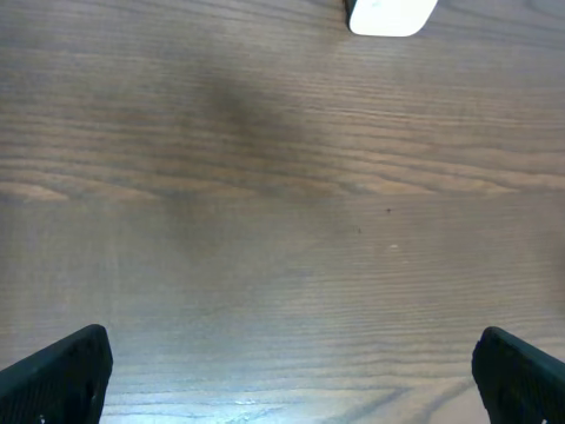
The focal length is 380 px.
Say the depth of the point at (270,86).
Somewhere near 38.7 centimeters.
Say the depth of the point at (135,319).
Somewhere near 31.1 centimeters.
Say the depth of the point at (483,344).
Somewhere near 9.2 centimeters.
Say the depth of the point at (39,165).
Somewhere near 32.6 centimeters.
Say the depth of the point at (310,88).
Somewhere near 39.5 centimeters.
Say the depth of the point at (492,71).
Somewhere near 45.0 centimeters.
